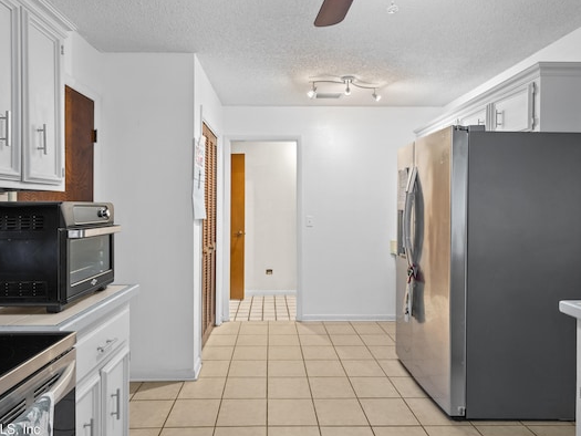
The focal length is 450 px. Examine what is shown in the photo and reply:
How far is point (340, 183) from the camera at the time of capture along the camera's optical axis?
5010 millimetres

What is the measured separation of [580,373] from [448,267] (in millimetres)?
915

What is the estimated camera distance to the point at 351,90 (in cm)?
434

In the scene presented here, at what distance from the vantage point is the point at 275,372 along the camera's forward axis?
11.2 ft

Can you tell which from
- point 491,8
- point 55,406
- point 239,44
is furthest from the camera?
point 239,44

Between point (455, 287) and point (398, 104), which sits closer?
point (455, 287)

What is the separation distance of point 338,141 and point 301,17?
7.91ft

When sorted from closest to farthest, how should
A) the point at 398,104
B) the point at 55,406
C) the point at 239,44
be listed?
the point at 55,406 < the point at 239,44 < the point at 398,104

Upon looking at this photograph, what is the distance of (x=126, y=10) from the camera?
8.34 feet

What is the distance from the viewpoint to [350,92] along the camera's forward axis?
4229 mm

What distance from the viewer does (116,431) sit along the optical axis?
1.81m

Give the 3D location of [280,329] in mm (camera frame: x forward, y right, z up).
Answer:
(4638, -104, -1134)

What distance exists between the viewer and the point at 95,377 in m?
1.62

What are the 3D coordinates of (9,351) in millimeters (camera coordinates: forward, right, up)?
(1226, -775, -368)

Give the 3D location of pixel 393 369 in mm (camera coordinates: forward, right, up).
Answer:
(3523, 787, -1158)

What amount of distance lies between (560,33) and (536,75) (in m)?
0.38

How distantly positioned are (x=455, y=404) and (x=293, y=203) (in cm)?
413

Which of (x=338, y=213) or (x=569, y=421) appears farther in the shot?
(x=338, y=213)

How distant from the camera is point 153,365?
3.23m

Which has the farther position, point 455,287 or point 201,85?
point 201,85

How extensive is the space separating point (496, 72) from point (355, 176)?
174 cm

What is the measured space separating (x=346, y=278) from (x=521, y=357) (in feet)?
8.06

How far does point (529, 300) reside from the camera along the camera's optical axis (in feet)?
8.72
